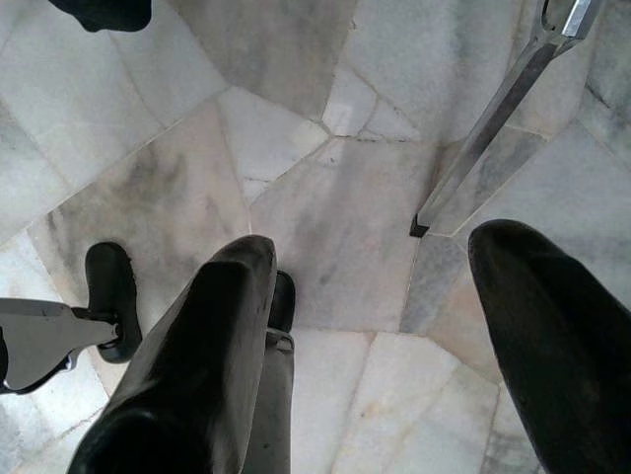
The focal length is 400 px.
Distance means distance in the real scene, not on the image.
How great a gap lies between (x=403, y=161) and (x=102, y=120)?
0.486 m

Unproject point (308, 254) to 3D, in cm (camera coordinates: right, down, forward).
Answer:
(-1.0, 3.6, 65.7)

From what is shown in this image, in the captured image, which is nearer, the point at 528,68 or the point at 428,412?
the point at 528,68

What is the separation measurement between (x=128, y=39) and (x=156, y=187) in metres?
0.232

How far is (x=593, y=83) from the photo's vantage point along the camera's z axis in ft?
2.140

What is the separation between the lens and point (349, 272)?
26.02 inches

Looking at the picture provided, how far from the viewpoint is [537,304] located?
7.0 centimetres

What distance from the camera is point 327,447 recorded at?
2.252ft

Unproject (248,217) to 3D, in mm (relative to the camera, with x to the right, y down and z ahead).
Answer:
(-106, -24, 650)

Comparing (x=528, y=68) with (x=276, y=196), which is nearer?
(x=528, y=68)

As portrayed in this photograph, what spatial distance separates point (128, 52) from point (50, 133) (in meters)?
0.177

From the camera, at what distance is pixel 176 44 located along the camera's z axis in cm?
62.2

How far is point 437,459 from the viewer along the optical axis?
2.289 ft

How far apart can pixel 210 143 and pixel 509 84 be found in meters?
0.433

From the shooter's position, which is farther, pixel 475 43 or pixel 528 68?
pixel 475 43

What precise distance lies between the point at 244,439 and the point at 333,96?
62.5 cm

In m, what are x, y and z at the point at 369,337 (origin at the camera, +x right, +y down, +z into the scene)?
(0.093, 0.177, 0.671)

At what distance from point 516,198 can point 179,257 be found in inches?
22.29

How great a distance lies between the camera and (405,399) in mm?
683

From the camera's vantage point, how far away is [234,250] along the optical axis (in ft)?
0.289

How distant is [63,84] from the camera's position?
620mm
